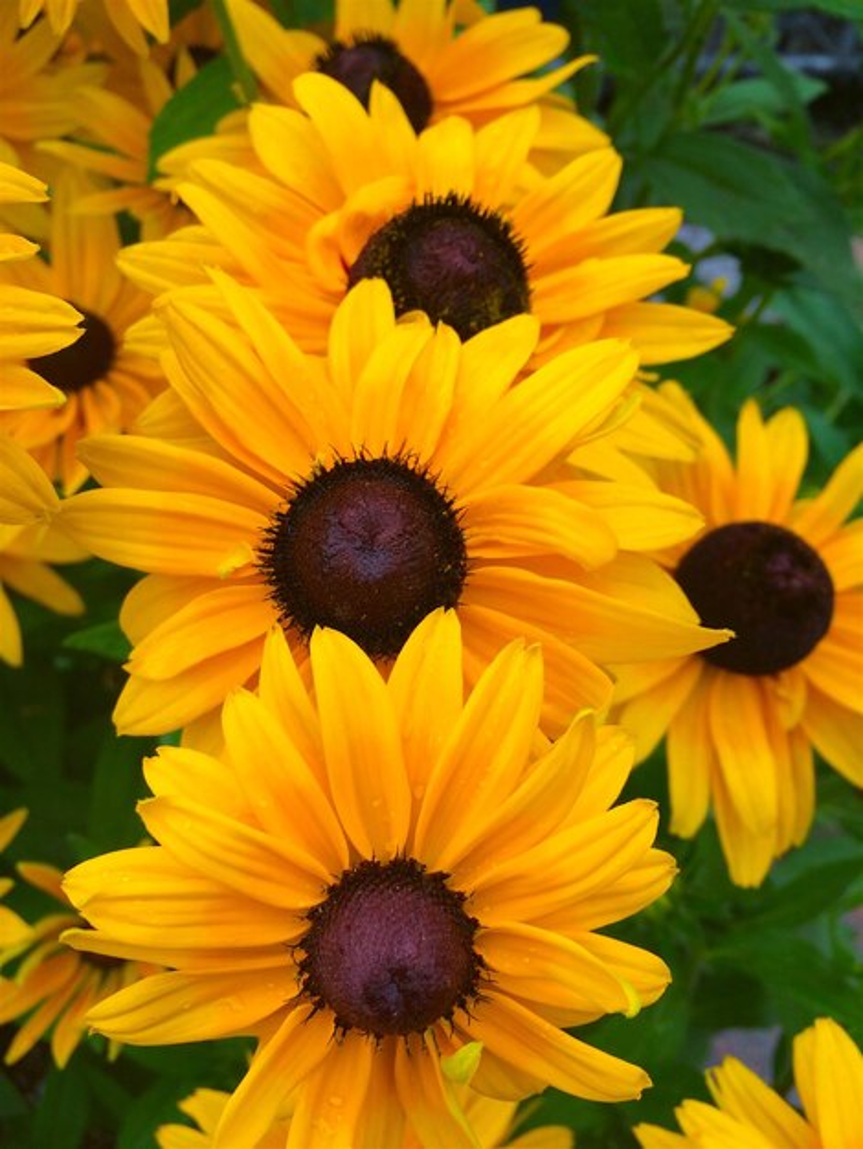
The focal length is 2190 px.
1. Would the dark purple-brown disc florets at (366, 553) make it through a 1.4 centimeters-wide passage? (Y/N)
N.
